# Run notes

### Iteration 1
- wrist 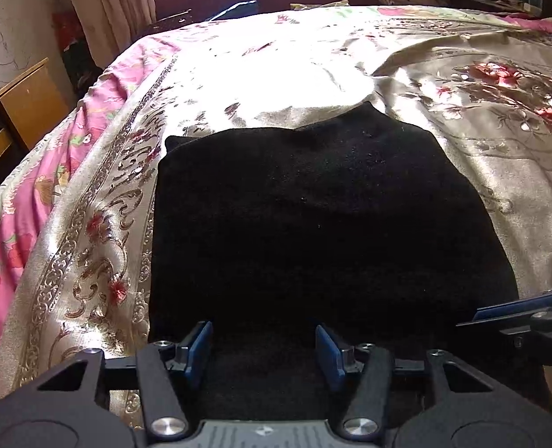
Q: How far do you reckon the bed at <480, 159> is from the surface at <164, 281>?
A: Measured in 3D, the distance from the bed at <480, 159> to the surface at <164, 281> is 29.5 centimeters.
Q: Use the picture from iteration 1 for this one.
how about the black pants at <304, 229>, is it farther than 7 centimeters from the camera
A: yep

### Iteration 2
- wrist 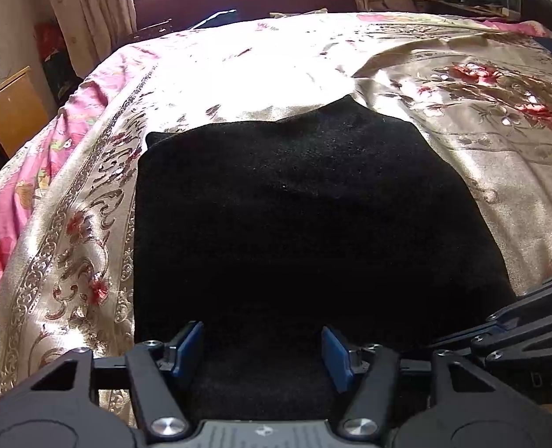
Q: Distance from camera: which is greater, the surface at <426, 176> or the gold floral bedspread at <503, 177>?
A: Comparing the surface at <426, 176> with the gold floral bedspread at <503, 177>, the object at greater depth is the gold floral bedspread at <503, 177>.
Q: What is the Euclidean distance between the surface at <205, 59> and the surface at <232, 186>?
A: In the real scene, the surface at <205, 59> and the surface at <232, 186> are separated by 60.3 centimeters, point to point.
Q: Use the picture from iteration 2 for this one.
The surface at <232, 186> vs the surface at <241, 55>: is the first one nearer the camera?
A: yep
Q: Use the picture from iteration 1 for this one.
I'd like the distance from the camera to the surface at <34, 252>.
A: The surface at <34, 252> has a depth from the camera of 28.6 centimeters.
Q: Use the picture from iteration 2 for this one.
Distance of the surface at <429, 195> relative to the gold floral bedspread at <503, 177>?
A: The actual distance between the gold floral bedspread at <503, 177> and the surface at <429, 195> is close to 14.0 centimeters.
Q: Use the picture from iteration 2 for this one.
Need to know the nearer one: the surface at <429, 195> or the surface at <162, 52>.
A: When the surface at <429, 195> and the surface at <162, 52> are compared by distance to the camera, the closer is the surface at <429, 195>.
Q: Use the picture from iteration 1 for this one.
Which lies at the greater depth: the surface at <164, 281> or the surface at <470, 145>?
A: Looking at the surface at <164, 281> and the surface at <470, 145>, the one further back is the surface at <470, 145>.
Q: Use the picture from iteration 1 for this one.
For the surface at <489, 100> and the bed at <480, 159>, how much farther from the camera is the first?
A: The depth of the surface at <489, 100> minus the depth of the bed at <480, 159> comes out to 8.7 centimeters.
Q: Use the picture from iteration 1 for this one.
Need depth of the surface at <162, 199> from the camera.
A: Seen from the camera, the surface at <162, 199> lies at a depth of 19.0 centimeters.
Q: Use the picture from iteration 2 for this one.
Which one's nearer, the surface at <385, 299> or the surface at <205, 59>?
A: Of the surface at <385, 299> and the surface at <205, 59>, the shallower in depth is the surface at <385, 299>.
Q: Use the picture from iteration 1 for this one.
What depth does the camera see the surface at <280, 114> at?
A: The depth of the surface at <280, 114> is 35.7 centimeters.
